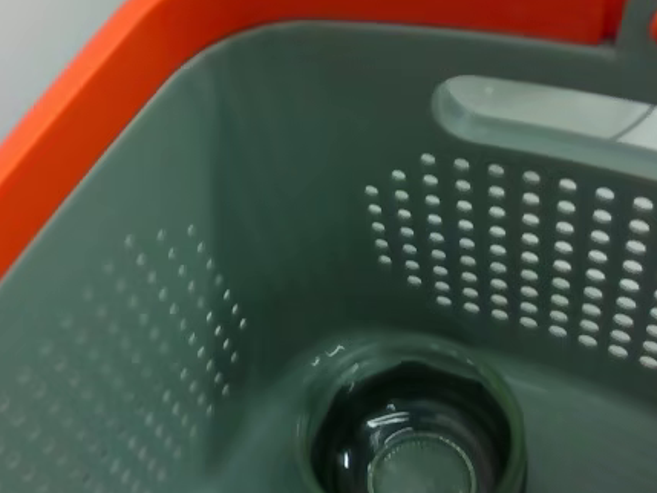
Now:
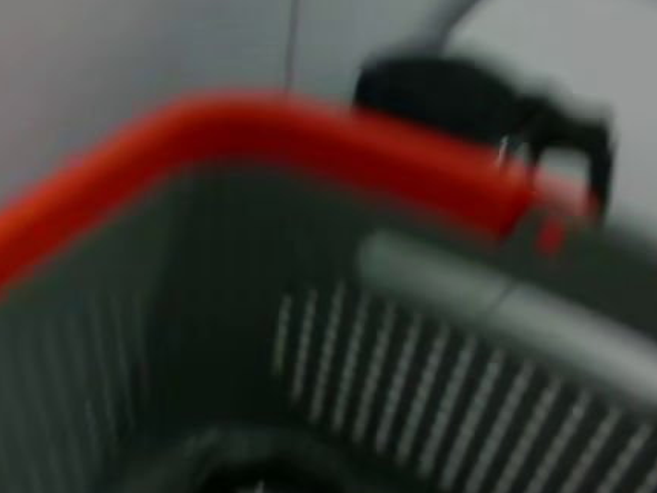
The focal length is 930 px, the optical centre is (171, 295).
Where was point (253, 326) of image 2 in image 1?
[341, 224]
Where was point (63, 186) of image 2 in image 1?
[48, 132]
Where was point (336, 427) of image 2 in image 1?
[471, 312]
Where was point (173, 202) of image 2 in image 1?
[199, 111]
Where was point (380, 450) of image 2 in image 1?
[530, 324]
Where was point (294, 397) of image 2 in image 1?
[413, 293]
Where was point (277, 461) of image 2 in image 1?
[407, 368]
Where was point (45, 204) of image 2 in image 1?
[31, 161]
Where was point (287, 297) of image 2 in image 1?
[370, 189]
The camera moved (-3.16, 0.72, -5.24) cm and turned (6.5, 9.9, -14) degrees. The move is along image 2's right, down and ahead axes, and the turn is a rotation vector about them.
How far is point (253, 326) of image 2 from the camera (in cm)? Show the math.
In image 1: (341, 224)
Lens distortion: small
Corrected for the turn = (341, 224) rotated by (-6.5, -9.9, 14) degrees = (179, 352)
Disparity in x = 179 − 253 = -74 px
Pixels from centre = 179 − 171 = 8 px
Depth = (focal length × move right − pixels from centre × move ahead) ÷ disparity = (930 × (-3.16) − 8 × (-5.24)) ÷ (-74) = (-2938.8 − (-41.92)) ÷ (-74) = -2896.88 ÷ (-74) = 39.1 cm
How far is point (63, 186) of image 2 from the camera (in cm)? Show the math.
In image 1: (48, 132)
Lens distortion: small
Corrected for the turn = (48, 132) rotated by (-6.5, -9.9, 14) degrees = (-84, 189)
Disparity in x = -84 − 63 = -147 px
Pixels from centre = -84 − 171 = -255 px
Depth = (focal length × move right − pixels from centre × move ahead) ÷ disparity = (930 × (-3.16) − (-255) × (-5.24)) ÷ (-147) = (-2938.8 − 1336.2) ÷ (-147) = -4275 ÷ (-147) = 29.1 cm
